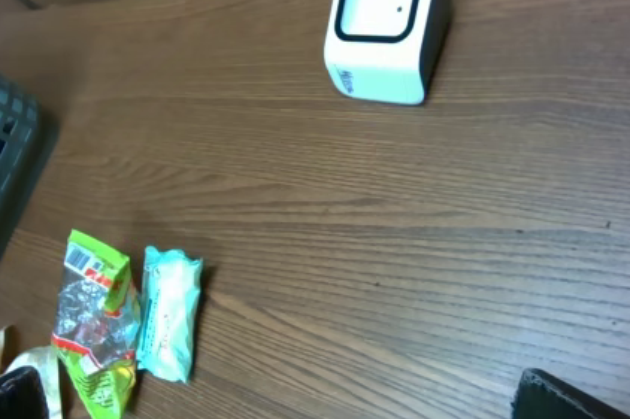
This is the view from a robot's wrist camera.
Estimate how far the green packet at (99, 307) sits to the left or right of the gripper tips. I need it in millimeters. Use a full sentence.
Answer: The lateral shift required before the jaws line up with the green packet at (99, 307) is 173 millimeters to the left.
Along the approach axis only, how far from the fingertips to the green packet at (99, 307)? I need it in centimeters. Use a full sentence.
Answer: The fingertips would come level with the green packet at (99, 307) after a forward move of 31.5 centimeters.
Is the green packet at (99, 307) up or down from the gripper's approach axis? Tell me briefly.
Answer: The gripper should go down.
